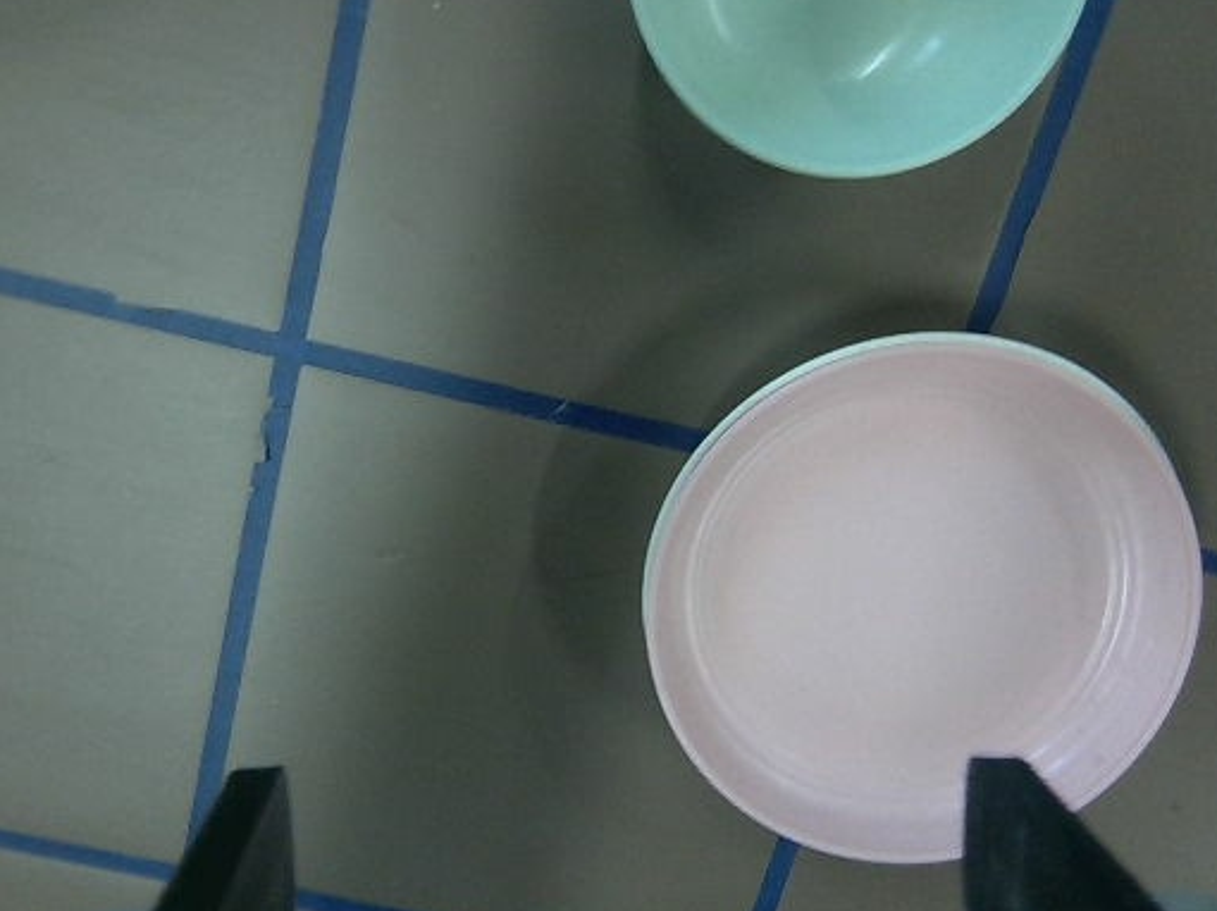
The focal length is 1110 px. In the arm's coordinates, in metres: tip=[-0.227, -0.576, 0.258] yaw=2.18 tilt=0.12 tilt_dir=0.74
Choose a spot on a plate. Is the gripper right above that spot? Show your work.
Plate: pixel (922, 564)
Where the gripper would land: (560, 389)
Gap right in the picture ≈ 0.138 m
Gap up in the picture ≈ -0.072 m
Picture right, in the arm's axes = (cos(yaw), sin(yaw)) = (cos(2.18), sin(2.18)) = (-0.572, 0.820)
Picture up, in the arm's axes = (-sin(yaw), cos(yaw)) = (-0.820, -0.572)
Move = gap right · picture right + gap up · picture up = 0.138 · (-0.572, 0.820) + (-0.072) · (-0.820, -0.572) = (-0.020, 0.154) m
New position = tip + move = (-0.227, -0.576) + (-0.020, 0.154) = (-0.247, -0.422) m
Distance to move = √((-0.020)² + 0.154²) = 0.155 m
Lined up (within 0.02 m)? 0.155 ≥ 0.02, so no
